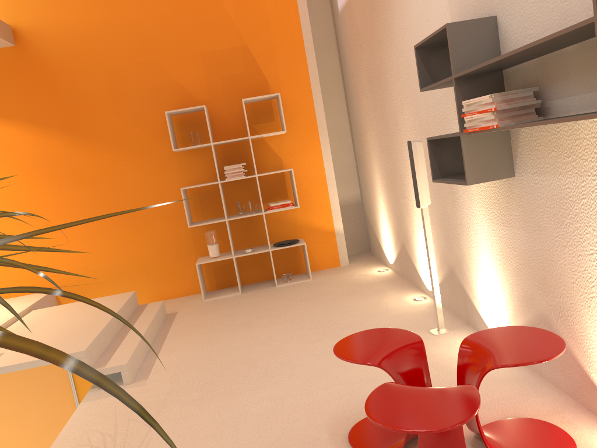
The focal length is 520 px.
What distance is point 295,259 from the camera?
234 inches

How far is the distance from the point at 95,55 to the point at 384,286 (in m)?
3.82

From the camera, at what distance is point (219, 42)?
219 inches

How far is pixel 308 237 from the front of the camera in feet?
19.4

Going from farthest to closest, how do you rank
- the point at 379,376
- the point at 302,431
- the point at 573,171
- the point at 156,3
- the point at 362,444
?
1. the point at 156,3
2. the point at 379,376
3. the point at 302,431
4. the point at 362,444
5. the point at 573,171

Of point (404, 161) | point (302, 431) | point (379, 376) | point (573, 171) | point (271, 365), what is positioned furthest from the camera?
point (404, 161)

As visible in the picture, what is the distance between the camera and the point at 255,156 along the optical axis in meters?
5.75

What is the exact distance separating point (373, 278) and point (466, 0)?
3011mm

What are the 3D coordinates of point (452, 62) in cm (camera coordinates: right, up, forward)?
(74, 78, 250)

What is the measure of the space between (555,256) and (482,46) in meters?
1.06

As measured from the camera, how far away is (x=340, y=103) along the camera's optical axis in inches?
247

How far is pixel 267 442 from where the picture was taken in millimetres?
2533

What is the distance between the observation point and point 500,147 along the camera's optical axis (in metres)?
2.58

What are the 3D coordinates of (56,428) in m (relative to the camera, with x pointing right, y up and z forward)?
(-2.45, -2.07, 5.24)

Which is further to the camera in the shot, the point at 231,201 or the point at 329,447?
the point at 231,201

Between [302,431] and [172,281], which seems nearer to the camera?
[302,431]

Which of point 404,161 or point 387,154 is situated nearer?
point 404,161

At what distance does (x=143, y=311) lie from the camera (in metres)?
4.90

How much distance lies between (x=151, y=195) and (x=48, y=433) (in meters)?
2.58

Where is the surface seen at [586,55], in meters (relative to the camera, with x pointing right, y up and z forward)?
(1.07, 0.63, 1.93)

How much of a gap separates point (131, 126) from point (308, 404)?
3883mm

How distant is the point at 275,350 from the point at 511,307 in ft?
5.41

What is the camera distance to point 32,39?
17.6 ft
